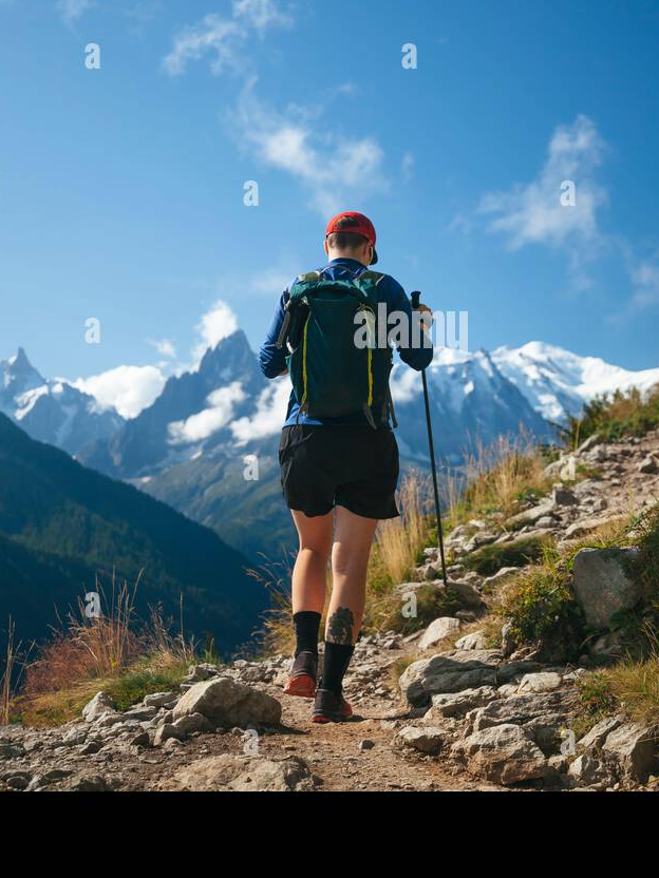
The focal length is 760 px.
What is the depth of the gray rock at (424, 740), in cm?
494.9
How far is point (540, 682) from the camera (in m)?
5.398
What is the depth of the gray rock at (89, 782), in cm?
407.8
